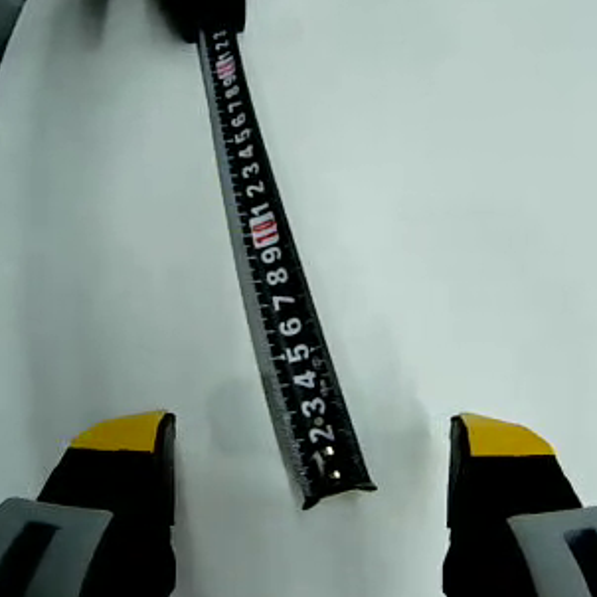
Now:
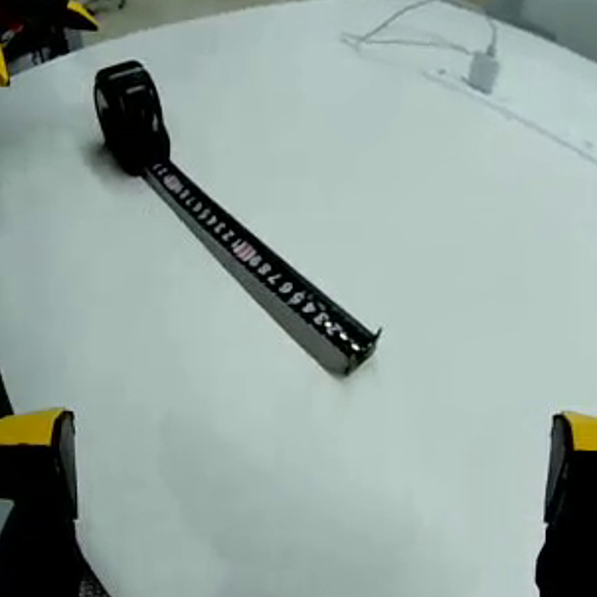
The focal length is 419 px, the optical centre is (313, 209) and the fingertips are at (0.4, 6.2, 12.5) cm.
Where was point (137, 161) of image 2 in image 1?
[195, 22]
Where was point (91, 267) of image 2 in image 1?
[83, 176]
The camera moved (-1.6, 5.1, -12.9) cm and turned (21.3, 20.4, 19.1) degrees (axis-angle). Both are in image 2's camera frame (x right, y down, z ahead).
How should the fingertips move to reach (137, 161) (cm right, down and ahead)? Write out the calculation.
Same point in image 1: (195, 22)
Lens distortion: noticeable, but triangulation still works here
With the camera's turn undone = (195, 22) rotated by (-21.3, -20.4, -19.1) degrees = (-12, 249)
Parallax in x = -12 - 137 = -149 px
Pixels from centre = -12 - 313 = -325 px
Depth = (focal length * move right - pixels from centre * move ahead) / parallax = (419 * (-1.6) - (-325) * (-12.9)) / (-149) = (-670.4 - 4192.5) / (-149) = -4862.9 / (-149) = 32.6 cm
Right of the camera ~ -14.7 cm
Down from the camera ~ -4.1 cm
From the fingertips = (right, down, depth) - fingertips = (-14.7, -4.1, 32.6) - (0.4, 6.2, 12.5) = (-15.1, -10.3, 20.1) cm
If I closed now, would that point be between the fingertips? no
